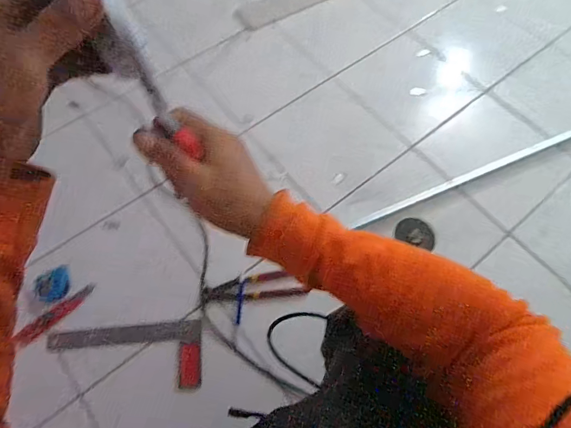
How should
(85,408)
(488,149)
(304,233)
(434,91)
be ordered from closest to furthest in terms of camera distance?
(304,233)
(85,408)
(488,149)
(434,91)

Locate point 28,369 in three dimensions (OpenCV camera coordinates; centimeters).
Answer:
(-47.3, 28.8, 68.5)

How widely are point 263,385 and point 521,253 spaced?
2.015 feet

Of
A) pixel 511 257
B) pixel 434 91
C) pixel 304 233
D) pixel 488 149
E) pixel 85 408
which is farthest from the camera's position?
pixel 434 91

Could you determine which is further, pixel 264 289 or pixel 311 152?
pixel 311 152

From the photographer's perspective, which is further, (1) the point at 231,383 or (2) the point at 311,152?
(2) the point at 311,152

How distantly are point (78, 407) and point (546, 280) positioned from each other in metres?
0.96

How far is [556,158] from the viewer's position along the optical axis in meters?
0.91

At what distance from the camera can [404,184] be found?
0.86 m

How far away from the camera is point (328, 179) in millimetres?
888

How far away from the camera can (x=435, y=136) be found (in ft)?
3.10

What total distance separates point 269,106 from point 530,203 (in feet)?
2.22

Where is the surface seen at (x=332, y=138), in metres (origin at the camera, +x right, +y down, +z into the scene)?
(0.122, -0.198, 0.966)

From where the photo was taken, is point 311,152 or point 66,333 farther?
point 311,152

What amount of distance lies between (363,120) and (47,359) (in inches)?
35.44

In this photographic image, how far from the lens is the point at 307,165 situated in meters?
0.91

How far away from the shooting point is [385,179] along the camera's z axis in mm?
878

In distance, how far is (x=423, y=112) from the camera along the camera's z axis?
100.3 cm

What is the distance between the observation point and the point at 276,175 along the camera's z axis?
884 millimetres

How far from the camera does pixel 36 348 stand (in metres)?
0.71

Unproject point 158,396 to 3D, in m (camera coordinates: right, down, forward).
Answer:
(-0.232, 0.334, 0.679)

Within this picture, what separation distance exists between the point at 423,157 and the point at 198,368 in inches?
27.23

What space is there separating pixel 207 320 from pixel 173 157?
52.3 centimetres
